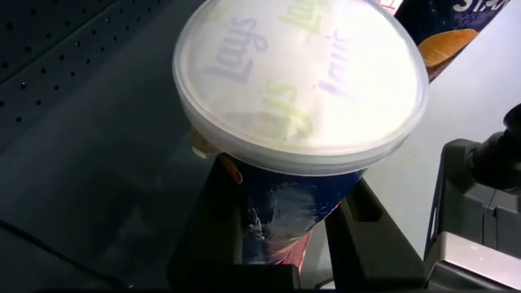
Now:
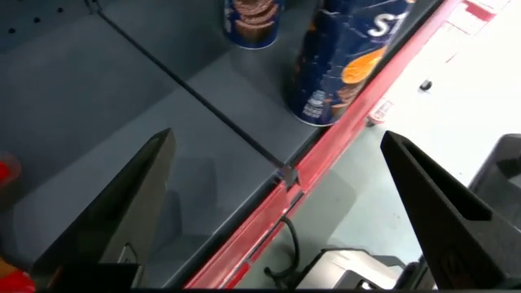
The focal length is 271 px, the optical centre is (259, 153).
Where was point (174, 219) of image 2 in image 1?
out of view
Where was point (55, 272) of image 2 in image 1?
on the gripper
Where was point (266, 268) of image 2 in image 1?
out of view
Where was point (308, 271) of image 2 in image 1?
out of view
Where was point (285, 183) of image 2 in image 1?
out of view
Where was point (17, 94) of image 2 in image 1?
out of view
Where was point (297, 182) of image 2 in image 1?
out of view
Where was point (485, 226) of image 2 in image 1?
on the gripper
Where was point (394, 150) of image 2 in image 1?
on the gripper
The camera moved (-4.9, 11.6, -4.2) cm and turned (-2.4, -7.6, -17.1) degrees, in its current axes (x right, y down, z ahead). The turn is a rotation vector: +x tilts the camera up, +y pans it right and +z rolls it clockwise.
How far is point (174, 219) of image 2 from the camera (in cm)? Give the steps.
Same point in image 1: out of view, so can't triangulate
Estimated depth ≈ 21.9 cm
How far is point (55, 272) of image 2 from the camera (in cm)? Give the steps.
Same point in image 1: it moves with the camera, so can't triangulate
Estimated depth ≈ 6.2 cm
